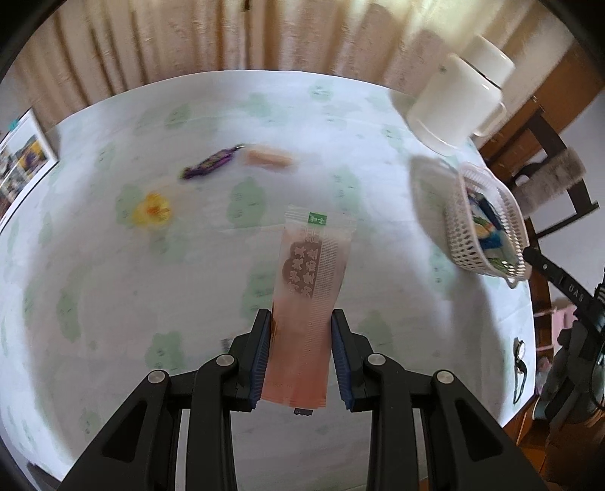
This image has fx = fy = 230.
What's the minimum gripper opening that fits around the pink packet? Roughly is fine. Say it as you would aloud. One inch
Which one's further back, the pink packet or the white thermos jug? The white thermos jug
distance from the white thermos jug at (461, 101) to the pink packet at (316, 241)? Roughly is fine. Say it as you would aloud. Fourteen inches
